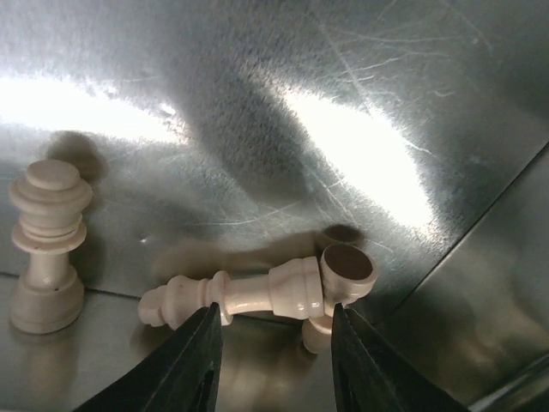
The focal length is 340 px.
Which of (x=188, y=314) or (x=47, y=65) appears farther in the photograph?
(x=188, y=314)

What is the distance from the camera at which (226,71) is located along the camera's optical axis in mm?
73

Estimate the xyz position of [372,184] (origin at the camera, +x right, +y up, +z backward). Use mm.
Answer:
(26, 6, -91)

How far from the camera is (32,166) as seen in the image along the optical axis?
0.074 meters

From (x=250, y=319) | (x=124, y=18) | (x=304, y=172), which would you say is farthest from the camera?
(x=250, y=319)

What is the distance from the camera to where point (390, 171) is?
0.291 ft

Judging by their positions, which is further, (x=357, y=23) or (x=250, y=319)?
(x=250, y=319)

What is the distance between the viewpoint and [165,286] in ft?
0.347

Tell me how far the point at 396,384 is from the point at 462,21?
2.78 inches

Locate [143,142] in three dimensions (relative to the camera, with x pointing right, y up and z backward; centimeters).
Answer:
(-3.2, 1.6, -8.1)

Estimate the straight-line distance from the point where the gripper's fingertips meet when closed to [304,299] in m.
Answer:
0.011

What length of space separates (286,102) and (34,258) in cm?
7.2

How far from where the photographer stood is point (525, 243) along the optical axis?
9.0 centimetres

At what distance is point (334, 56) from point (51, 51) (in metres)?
0.058

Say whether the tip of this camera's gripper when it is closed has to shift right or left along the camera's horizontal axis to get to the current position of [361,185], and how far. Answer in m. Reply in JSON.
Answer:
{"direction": "right", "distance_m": 0.023}

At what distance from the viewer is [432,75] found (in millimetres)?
75

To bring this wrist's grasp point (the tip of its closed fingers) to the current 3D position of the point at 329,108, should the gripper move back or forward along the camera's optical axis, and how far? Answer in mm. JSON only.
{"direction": "back", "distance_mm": 17}

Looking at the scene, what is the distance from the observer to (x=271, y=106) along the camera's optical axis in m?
0.078

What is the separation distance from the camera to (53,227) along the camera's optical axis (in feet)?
0.253

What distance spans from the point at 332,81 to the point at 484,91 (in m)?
0.036

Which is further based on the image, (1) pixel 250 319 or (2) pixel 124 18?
(1) pixel 250 319

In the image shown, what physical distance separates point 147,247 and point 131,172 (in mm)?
27

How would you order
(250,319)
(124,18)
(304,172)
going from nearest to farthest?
(124,18), (304,172), (250,319)

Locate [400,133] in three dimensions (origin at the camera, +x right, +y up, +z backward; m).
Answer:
(0.031, 0.018, -0.083)

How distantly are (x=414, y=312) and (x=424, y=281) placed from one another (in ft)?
0.037

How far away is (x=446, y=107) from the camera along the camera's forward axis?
0.260ft

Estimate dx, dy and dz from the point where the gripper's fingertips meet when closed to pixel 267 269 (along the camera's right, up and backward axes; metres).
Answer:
(-0.003, 0.013, -0.015)
